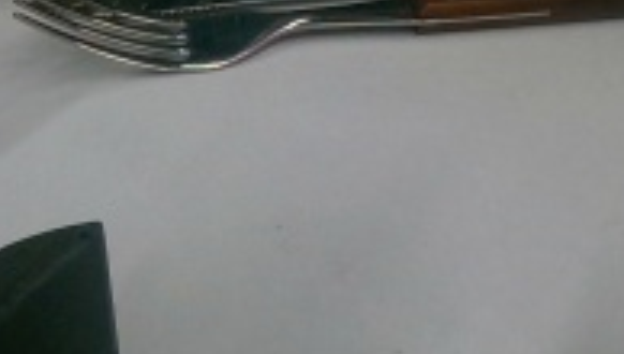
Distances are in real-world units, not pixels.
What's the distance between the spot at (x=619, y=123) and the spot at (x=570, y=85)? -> ~1.8 centimetres
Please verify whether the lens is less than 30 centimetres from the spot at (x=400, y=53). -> yes
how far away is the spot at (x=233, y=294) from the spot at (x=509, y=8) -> ~12.0 centimetres
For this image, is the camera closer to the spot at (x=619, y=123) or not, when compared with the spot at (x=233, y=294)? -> no
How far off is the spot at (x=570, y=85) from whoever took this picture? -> ~19.5 centimetres
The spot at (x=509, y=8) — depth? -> ~20.5 centimetres
